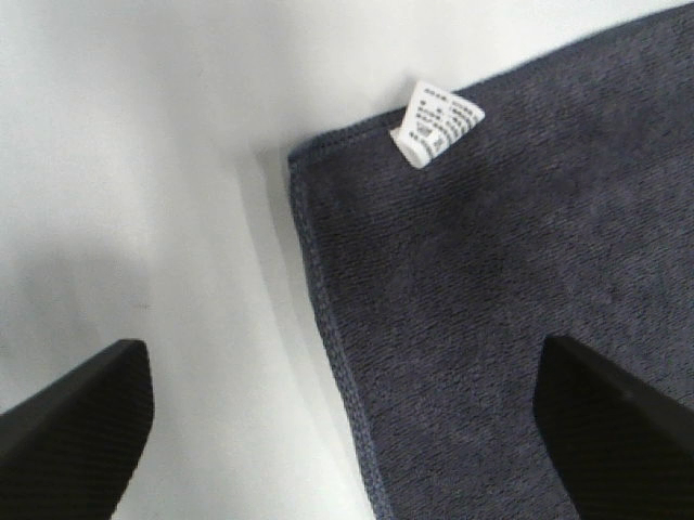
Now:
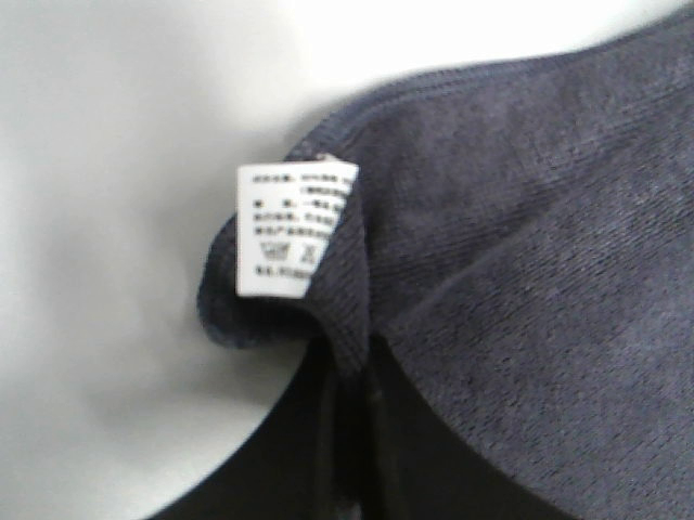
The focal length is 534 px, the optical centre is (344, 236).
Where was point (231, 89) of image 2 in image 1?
[461, 51]
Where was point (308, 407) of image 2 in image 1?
on the gripper
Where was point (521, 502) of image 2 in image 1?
on the gripper
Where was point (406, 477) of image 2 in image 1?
on the gripper
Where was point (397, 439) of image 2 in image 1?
on the gripper
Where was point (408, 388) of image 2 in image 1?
on the gripper
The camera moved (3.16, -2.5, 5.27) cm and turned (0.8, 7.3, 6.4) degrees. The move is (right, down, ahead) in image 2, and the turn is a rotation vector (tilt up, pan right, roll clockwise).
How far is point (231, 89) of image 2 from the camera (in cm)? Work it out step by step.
In image 1: (461, 51)
Lens distortion: small
Corrected for the turn = (461, 51) rotated by (-0.8, -7.3, -6.4) degrees = (371, 54)
Parallax in x = 371 - 231 = 140 px
Pixels from centre = 371 - 344 = 27 px
Depth = (focal length * move right - pixels from centre * move ahead) / parallax = (534 * 3.16 - 27 * 5.27) / 140 = (1687.44 - 142.29) / 140 = 1545.15 / 140 = 11.0 cm
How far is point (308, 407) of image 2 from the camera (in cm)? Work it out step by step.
In image 1: it moves with the camera, so can't triangulate
Depth ~ 8.7 cm
